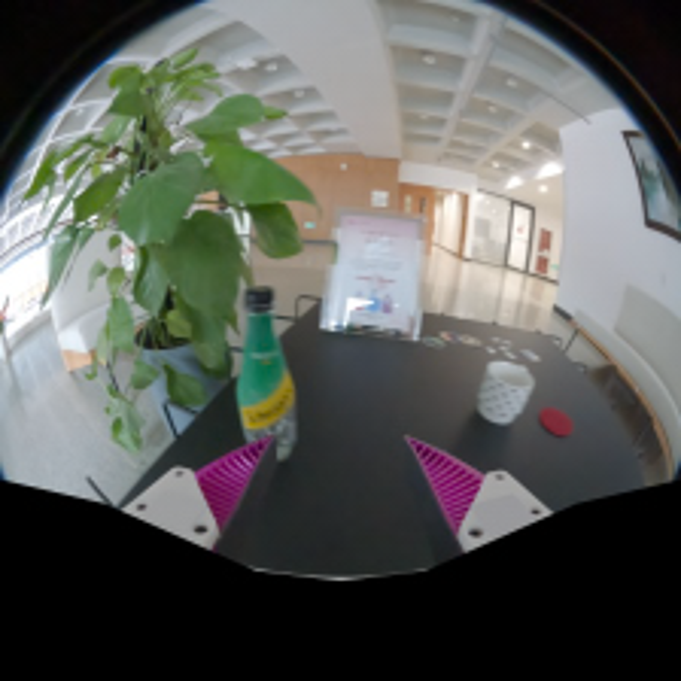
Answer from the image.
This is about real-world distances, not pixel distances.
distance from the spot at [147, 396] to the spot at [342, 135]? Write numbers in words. six hundred seventy-four centimetres
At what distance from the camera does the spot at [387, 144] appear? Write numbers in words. four hundred ninety-five centimetres
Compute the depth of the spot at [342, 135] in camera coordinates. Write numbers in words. five hundred six centimetres
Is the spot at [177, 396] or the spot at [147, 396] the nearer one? the spot at [177, 396]
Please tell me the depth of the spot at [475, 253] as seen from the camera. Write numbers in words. seven hundred thirteen centimetres
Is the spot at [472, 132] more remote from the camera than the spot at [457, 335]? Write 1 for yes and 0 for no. 1
